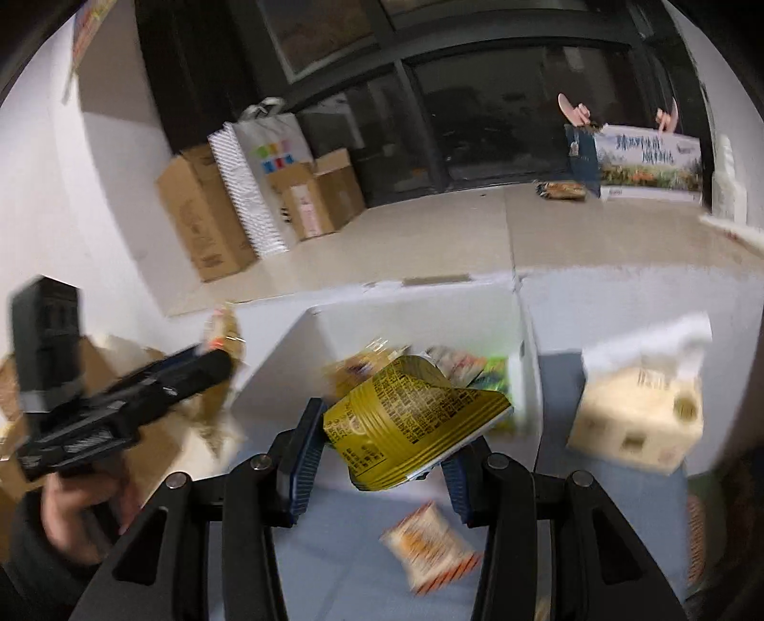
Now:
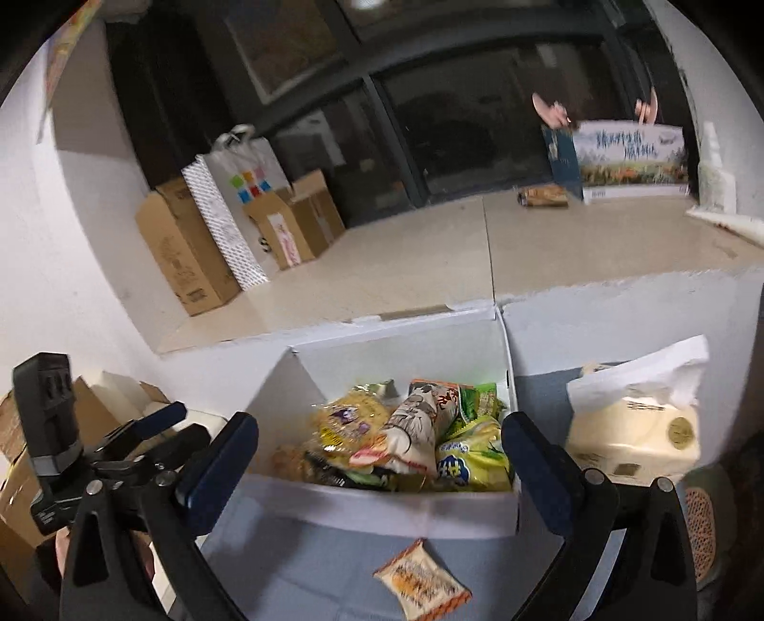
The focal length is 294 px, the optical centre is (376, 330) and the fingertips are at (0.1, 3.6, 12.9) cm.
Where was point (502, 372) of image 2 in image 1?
[516, 343]
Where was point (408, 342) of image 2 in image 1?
[428, 308]
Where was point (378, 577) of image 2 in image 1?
[388, 535]
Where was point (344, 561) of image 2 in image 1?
[354, 519]
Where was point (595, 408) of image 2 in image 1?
[608, 374]
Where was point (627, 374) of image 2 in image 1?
[639, 339]
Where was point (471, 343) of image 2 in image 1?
[489, 312]
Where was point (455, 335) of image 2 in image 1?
[474, 304]
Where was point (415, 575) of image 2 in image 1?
[425, 535]
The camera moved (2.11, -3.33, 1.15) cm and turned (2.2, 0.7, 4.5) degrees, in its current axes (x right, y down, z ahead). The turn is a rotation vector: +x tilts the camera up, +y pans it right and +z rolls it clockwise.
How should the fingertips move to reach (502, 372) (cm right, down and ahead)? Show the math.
Match in image 1: (516, 343)
Lens distortion: too large to triangulate
Depth by eye ≈ 33.8 cm
Right of the camera ≈ 15.7 cm
Down from the camera ≈ 5.2 cm
Offset = (right, down, depth) - fingertips = (15.7, 5.2, 33.8) - (0.1, 3.6, 12.9) = (15.6, 1.6, 20.9) cm
Is that point where the fingertips would close? no
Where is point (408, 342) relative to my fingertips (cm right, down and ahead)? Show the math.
Match in image 1: (428, 308)
Lens distortion: small
Corrected for the turn = (428, 308) rotated by (-2.2, -0.7, -4.5) degrees = (423, 315)
Parallax in y = 315 - 342 = -27 px
Pixels from centre = 315 - 330 = -15 px
Depth = (focal length · move down - pixels from centre · move ahead) / parallax = (294 · (-3.33) - (-15) · 1.15) / (-27) = (-979.02 - (-17.25)) / (-27) = -961.77 / (-27) = 35.6 cm
Right of the camera = (x - centre x) · depth / focal length = (408 - 376) · 35.6 / 294 = 3.9 cm
Down from the camera = (y - centre y) · depth / focal length = (342 - 330) · 35.6 / 294 = 1.5 cm
Offset = (right, down, depth) - fingertips = (3.9, 1.5, 35.6) - (0.1, 3.6, 12.9) = (3.8, -2.1, 22.7) cm
Is that point where the fingertips would close? no
